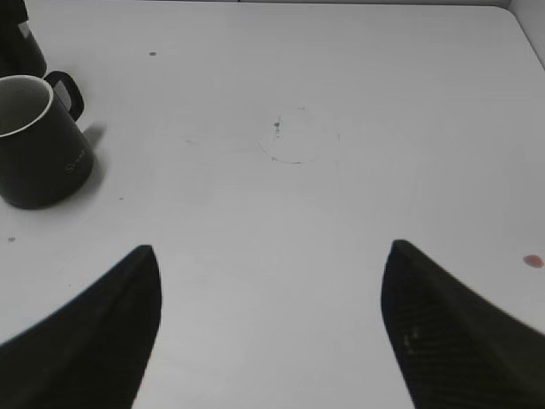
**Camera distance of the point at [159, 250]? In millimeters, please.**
Around 377mm

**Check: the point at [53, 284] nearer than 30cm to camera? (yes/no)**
No

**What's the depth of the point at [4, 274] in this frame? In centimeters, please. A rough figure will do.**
Around 37cm

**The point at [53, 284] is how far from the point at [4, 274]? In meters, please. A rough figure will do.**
Around 0.04m

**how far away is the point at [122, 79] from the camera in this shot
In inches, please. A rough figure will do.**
Around 20in

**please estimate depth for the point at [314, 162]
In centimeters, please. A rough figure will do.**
Around 43cm

